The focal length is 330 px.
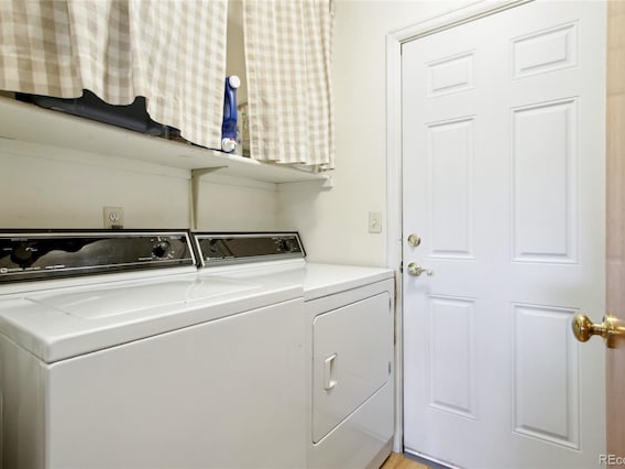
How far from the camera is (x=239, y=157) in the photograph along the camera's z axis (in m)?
1.48

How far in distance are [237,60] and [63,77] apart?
1.28 meters

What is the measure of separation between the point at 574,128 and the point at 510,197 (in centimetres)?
36

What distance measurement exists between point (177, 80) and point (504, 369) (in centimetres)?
182

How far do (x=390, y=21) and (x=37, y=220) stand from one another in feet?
6.23

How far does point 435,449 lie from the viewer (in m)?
1.71

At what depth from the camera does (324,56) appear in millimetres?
1792

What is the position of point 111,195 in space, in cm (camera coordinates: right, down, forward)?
(-86, -17, 144)

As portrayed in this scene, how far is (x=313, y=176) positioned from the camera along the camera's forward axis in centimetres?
197

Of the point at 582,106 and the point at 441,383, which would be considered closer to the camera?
the point at 582,106

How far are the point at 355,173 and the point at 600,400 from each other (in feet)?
4.95

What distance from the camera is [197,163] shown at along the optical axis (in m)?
1.57

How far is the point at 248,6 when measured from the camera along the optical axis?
1.51 meters

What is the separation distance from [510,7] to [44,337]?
6.72ft

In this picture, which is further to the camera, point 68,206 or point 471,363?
point 471,363

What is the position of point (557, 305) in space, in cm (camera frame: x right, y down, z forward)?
(106, 31, 141)

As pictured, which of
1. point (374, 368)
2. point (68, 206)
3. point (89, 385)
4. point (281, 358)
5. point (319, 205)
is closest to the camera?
point (89, 385)

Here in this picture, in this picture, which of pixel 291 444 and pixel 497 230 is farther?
pixel 497 230

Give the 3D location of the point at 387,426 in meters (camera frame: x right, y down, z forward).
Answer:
(0.39, 1.00, 1.72)

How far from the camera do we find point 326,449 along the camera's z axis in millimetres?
1266

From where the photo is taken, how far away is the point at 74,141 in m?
1.21

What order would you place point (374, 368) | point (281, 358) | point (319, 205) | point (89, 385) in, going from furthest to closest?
point (319, 205) → point (374, 368) → point (281, 358) → point (89, 385)

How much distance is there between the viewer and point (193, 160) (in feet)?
4.91
